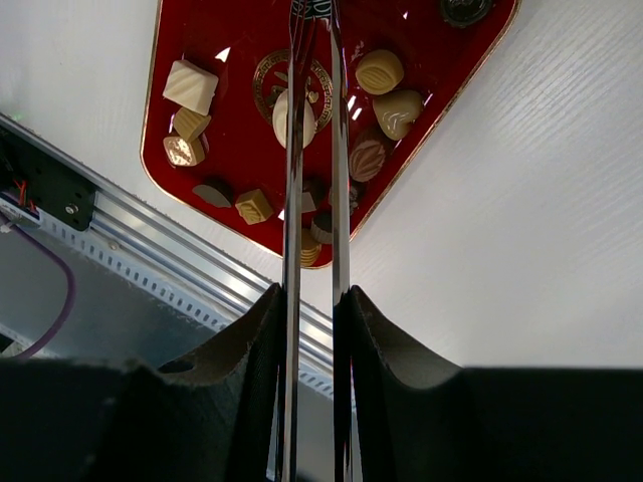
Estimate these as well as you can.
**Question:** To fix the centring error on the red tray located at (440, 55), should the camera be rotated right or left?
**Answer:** right

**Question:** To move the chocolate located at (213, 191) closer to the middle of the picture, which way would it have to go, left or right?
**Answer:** right

